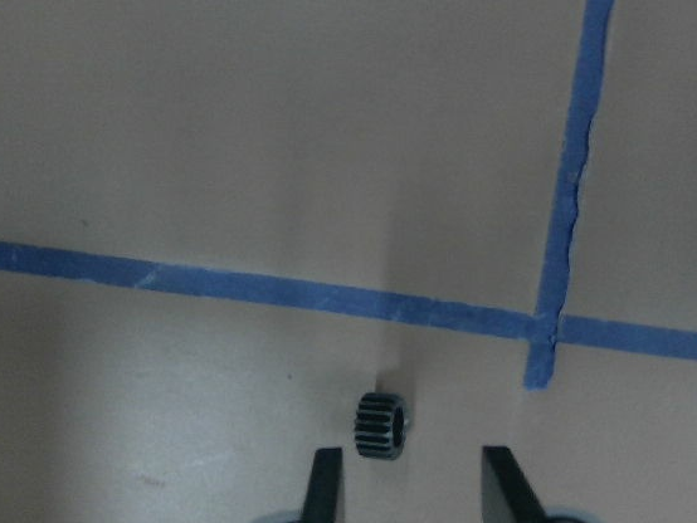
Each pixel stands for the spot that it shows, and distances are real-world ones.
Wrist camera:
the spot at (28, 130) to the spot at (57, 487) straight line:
13 centimeters.
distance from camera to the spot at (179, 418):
21 centimeters.
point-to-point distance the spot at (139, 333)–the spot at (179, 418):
3 centimeters.
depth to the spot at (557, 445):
20 centimeters.
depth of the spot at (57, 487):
21 centimeters.
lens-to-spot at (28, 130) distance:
21 centimeters.
